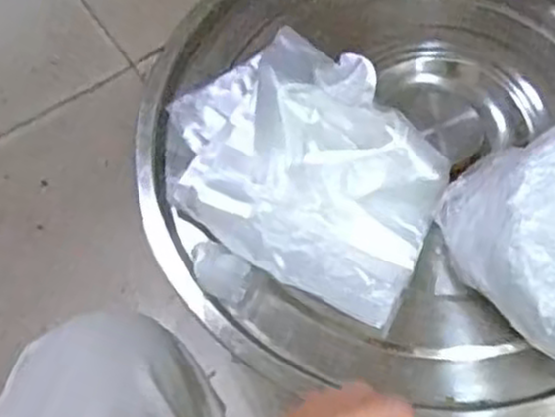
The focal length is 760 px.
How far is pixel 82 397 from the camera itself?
49.3cm

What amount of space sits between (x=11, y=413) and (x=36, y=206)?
51.5 centimetres

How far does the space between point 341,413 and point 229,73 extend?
1.089 ft

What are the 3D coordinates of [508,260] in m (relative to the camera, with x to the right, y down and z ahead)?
(0.125, 0.028, 0.402)

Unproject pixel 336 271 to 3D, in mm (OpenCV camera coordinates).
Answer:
(37, 39, 472)

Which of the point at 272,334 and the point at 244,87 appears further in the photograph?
the point at 244,87

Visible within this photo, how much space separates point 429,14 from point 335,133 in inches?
5.75

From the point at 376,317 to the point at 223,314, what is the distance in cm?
9.7

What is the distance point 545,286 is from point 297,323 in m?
0.168

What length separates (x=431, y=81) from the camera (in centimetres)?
53.2

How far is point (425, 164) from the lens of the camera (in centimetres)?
49.6

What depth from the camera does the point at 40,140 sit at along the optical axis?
1042 millimetres

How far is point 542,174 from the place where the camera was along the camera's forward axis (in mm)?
409

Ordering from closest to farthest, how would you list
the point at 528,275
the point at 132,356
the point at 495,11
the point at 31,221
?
the point at 528,275 → the point at 132,356 → the point at 495,11 → the point at 31,221

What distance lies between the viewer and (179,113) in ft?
1.837

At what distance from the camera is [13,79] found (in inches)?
42.79

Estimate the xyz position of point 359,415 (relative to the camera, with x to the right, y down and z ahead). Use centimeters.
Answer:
(3.3, 8.2, 29.9)

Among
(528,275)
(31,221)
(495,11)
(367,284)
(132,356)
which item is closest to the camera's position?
(528,275)

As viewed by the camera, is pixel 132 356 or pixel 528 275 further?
pixel 132 356

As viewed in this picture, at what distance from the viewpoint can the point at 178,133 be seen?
0.554m

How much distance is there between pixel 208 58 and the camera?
0.584 metres

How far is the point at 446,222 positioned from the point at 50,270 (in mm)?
632

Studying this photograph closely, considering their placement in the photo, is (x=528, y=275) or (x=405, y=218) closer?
(x=528, y=275)
